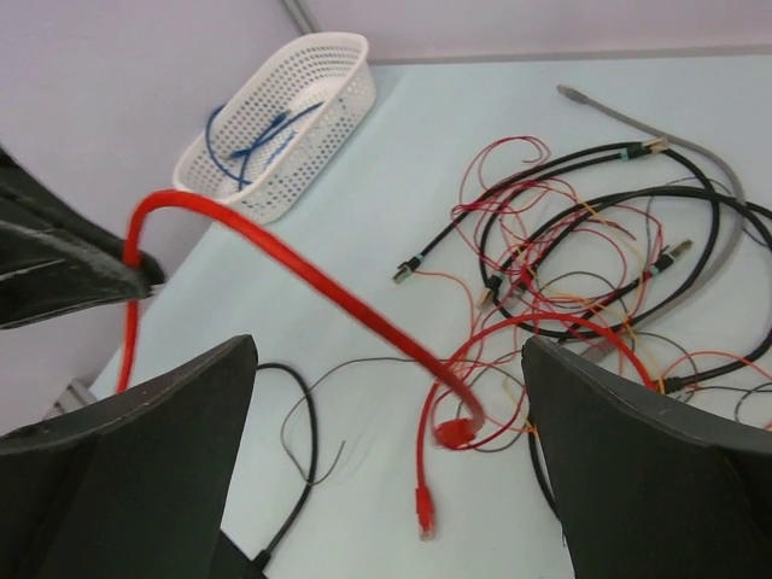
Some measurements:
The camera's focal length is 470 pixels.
What is the forward (approach-axis) distance from the jaw tips to the red plug at pixel (425, 507), in millimetres? No need to be exact.

29 mm

From the jaws, how far left or right is the red plug at pixel (425, 507), in millimetres? No need to be exact.

right 30 mm

